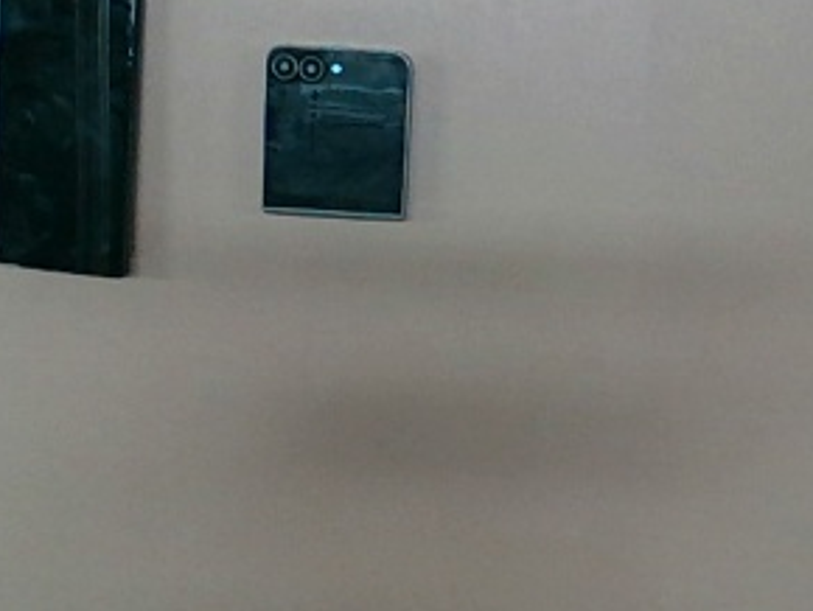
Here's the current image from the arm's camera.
[request] Suppose a robot must pull the slim dark phone at (68, 15), not push it, so it lines up with the image centre. Which side of the slim dark phone at (68, 15) should the gripper hold, right or left?
[reply] right
[request] If a push sent the slim dark phone at (68, 15) sliding toward the black phone at (335, 102), which direction would it head from the camera's viewpoint, left or right?
[reply] right
